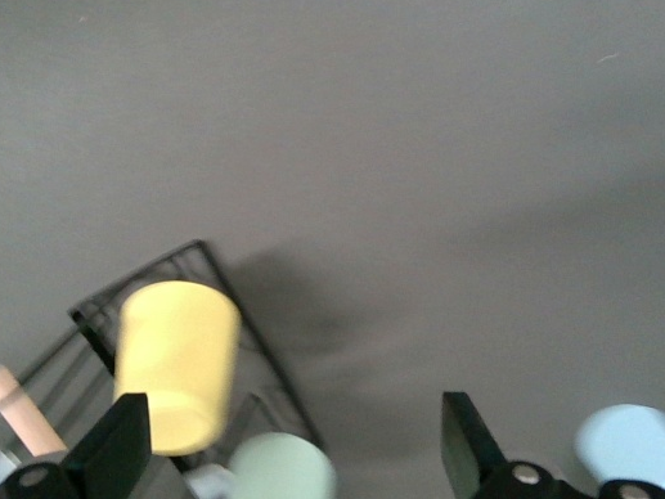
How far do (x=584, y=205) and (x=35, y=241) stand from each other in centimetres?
45.1

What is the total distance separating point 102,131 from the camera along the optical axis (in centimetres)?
38.2

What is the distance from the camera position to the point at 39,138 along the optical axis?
38.4cm

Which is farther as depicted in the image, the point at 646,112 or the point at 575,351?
the point at 575,351

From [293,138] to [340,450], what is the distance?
289 millimetres

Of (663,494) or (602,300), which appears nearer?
(663,494)

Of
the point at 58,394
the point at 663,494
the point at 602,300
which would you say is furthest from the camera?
the point at 58,394

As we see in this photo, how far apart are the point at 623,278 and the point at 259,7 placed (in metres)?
0.36

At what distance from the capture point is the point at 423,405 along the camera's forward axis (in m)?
0.45

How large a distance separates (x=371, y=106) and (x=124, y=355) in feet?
0.80

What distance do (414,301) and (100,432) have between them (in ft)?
1.06

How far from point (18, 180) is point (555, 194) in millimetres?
431

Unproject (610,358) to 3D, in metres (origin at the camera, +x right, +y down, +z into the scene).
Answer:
(0.241, 0.094, 0.438)

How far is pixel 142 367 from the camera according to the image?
286 mm

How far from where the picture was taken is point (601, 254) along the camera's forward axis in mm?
409

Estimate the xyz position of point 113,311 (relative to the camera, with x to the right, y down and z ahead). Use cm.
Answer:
(-19.0, 5.4, 42.7)

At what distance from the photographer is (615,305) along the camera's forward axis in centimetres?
42.3

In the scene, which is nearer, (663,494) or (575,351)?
(663,494)

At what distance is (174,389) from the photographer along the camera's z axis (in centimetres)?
27.7

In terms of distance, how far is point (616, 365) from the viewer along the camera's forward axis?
440 millimetres

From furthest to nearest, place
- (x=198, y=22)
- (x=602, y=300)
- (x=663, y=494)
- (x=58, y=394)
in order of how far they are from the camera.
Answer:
(x=58, y=394)
(x=602, y=300)
(x=198, y=22)
(x=663, y=494)

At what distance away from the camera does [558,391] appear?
17.64 inches

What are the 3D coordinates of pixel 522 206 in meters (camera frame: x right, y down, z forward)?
(0.151, -0.034, 0.398)
